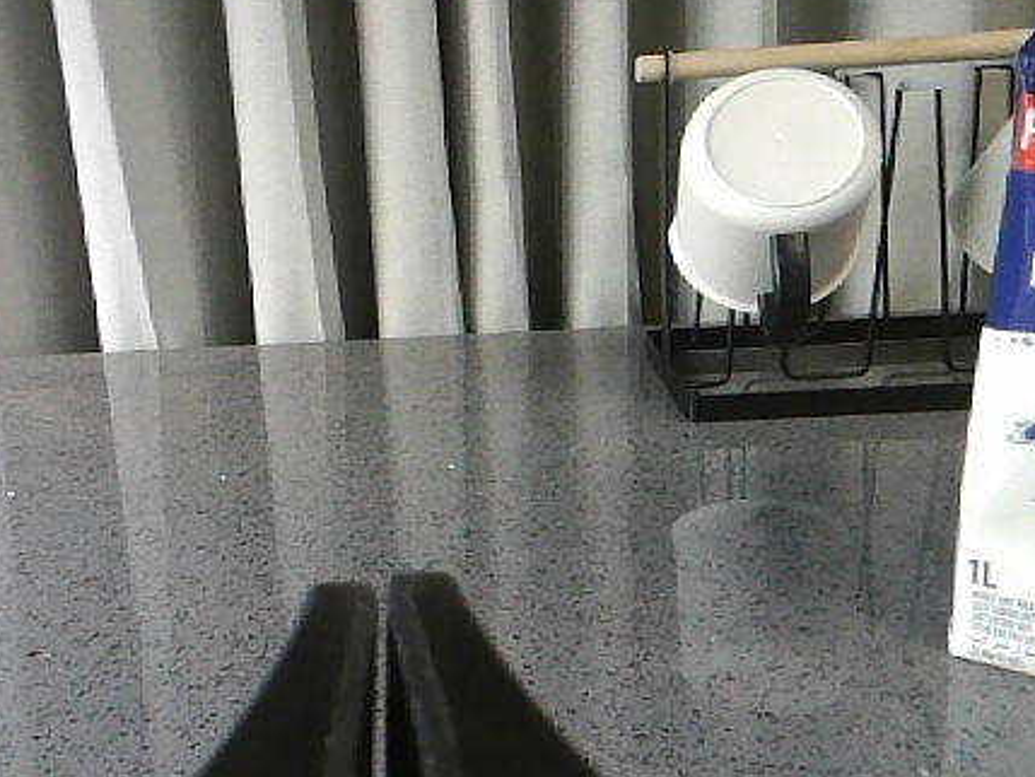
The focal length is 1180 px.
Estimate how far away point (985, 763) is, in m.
0.326
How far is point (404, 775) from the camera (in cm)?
9.0
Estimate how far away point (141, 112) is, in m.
0.768
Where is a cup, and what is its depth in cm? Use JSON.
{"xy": [778, 148], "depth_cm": 54.2}
